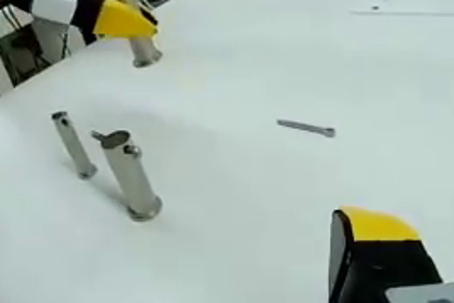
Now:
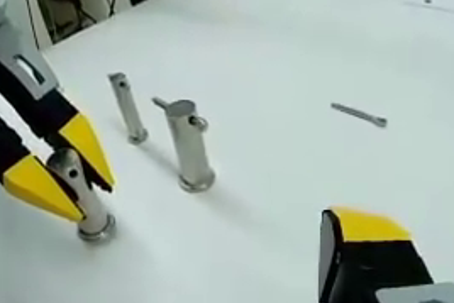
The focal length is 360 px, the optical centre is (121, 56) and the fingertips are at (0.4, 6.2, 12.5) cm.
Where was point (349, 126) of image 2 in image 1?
[296, 140]
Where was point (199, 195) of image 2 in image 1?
[147, 223]
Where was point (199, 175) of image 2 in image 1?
[144, 203]
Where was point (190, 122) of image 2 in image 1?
[125, 151]
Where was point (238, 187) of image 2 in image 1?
[184, 212]
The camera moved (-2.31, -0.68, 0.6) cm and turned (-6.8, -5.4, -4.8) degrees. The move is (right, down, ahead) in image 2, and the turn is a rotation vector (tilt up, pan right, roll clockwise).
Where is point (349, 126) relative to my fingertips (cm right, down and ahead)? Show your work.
Match in image 1: (296, 140)
Lens distortion: too large to triangulate
Depth ≈ 23.3 cm
Right of the camera ≈ 17.5 cm
Down from the camera ≈ 5.4 cm
From the fingertips = (right, down, depth) − fingertips = (17.5, 5.4, 23.3) − (0.4, 6.2, 12.5) = (17.1, -0.8, 10.8) cm
If I closed now, would that point be between the fingertips? no
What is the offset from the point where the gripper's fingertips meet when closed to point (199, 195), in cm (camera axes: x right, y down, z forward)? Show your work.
Match in image 1: (147, 223)
Lens distortion: too large to triangulate
Depth ≈ 22.9 cm
Right of the camera ≈ 5.3 cm
Down from the camera ≈ 9.5 cm
From the fingertips = (right, down, depth) − fingertips = (5.3, 9.5, 22.9) − (0.4, 6.2, 12.5) = (4.9, 3.3, 10.4) cm
If I closed now, would that point be between the fingertips? no
